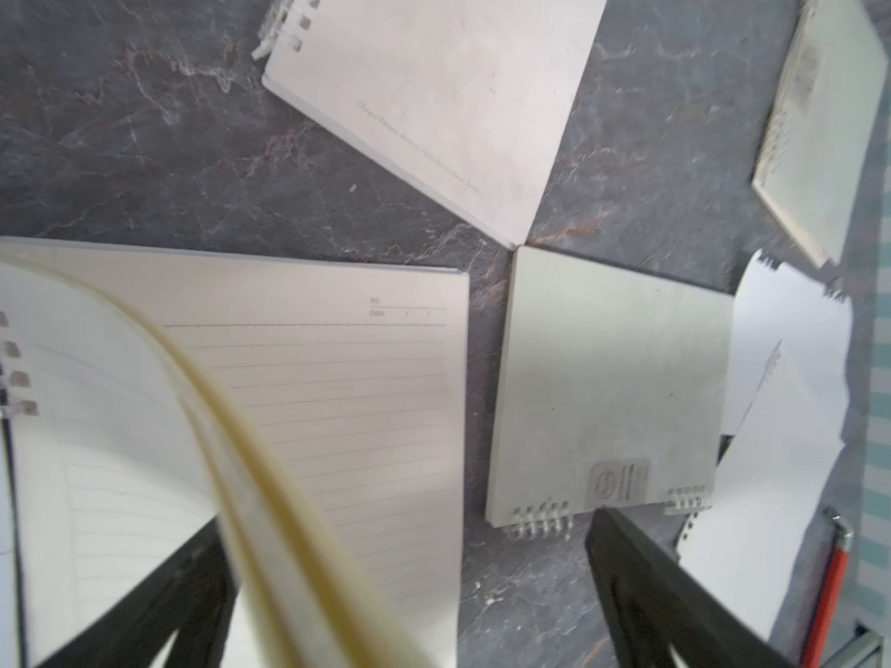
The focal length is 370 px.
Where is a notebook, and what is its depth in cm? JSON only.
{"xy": [442, 84], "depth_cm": 18.7}
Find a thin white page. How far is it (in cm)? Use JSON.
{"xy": [334, 346], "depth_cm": 17.4}
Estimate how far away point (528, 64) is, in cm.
20.5
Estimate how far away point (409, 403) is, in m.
0.192
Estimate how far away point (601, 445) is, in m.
0.246
